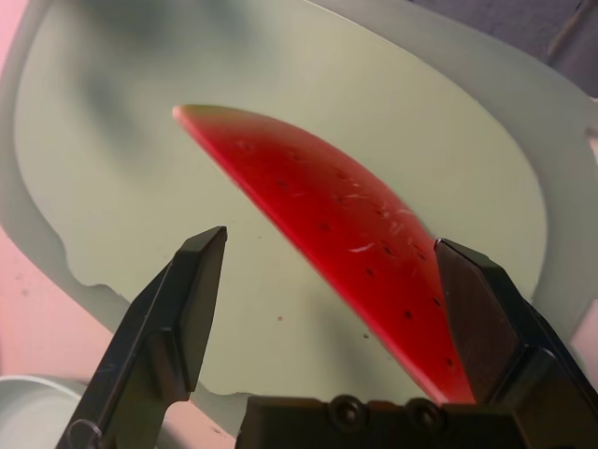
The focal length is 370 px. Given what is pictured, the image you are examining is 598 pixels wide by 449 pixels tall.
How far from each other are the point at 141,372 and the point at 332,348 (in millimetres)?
101

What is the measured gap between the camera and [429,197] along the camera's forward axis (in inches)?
5.90

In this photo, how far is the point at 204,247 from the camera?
0.10 metres

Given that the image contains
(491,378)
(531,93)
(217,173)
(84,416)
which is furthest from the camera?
(217,173)

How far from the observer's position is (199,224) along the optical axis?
0.19m

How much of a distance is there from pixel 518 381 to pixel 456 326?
2.8cm

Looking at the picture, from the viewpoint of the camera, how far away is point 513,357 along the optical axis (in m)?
0.08

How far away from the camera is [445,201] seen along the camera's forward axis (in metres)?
0.15

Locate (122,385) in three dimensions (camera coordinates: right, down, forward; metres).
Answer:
(-0.032, 0.029, 0.067)

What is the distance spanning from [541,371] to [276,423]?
0.180 ft

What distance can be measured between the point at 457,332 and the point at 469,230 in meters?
0.05

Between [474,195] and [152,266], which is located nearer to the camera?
[474,195]

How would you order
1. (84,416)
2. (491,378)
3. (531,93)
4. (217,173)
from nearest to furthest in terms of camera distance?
(84,416)
(491,378)
(531,93)
(217,173)

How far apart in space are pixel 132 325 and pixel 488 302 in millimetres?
83

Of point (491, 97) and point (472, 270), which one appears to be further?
point (491, 97)

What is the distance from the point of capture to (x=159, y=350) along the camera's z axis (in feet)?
0.26

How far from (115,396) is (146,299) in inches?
0.97

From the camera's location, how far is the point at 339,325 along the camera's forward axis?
16.1cm

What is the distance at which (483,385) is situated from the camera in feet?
0.29

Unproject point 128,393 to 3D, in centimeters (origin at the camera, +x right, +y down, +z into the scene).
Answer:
(-3.2, 3.1, 6.8)

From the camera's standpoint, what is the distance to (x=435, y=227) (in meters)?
0.15

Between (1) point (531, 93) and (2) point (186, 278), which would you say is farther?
(1) point (531, 93)

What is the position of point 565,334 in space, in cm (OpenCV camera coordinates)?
(9.6, 3.9, 13.1)
